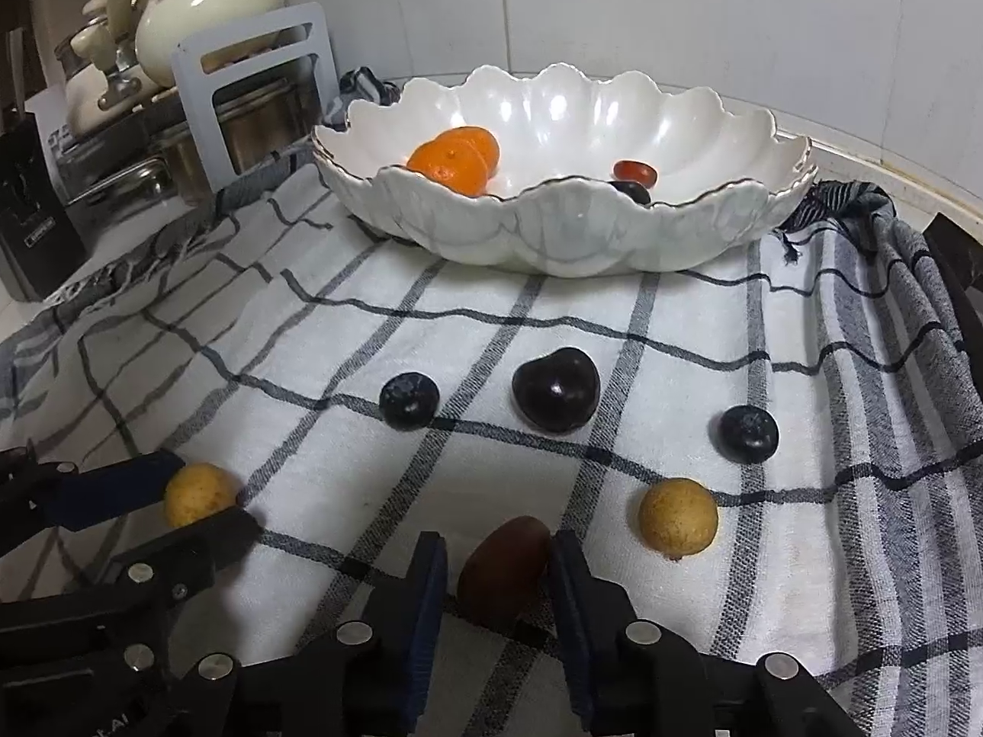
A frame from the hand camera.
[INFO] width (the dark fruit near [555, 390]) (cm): 2.8
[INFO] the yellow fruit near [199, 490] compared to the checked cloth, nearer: yellow fruit
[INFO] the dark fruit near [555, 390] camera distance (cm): 14.7
